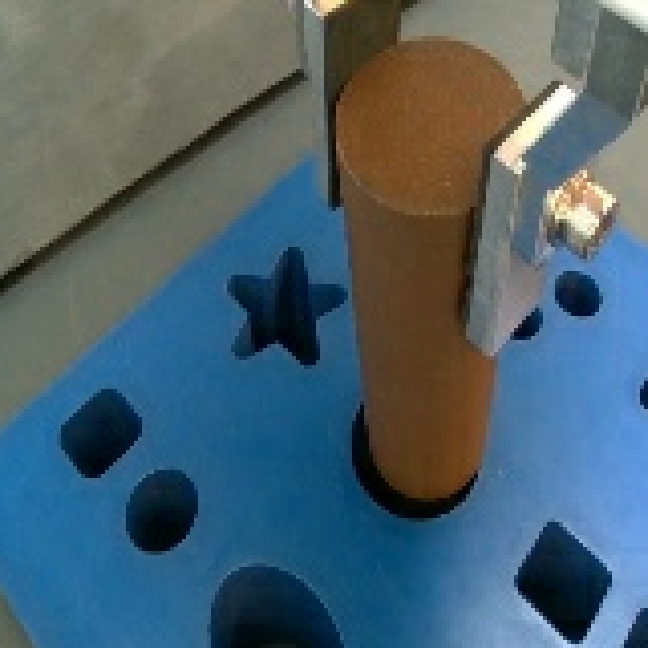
**Question:** Find the distance between the surface at 354,107 and the camera. I need it in inches. Round it.
**Answer:** Approximately 6 in.

**Question:** From the camera's viewpoint, is the surface at 338,394 closer in than the surface at 196,10?
**Answer:** Yes.

**Question:** The surface at 6,99 — depth (inches)? Round it.
**Answer:** Approximately 12 in.

**Question:** Estimate the distance that separates the surface at 443,224 and the surface at 111,540. I need it in inches. Round it.
**Answer:** Approximately 5 in.

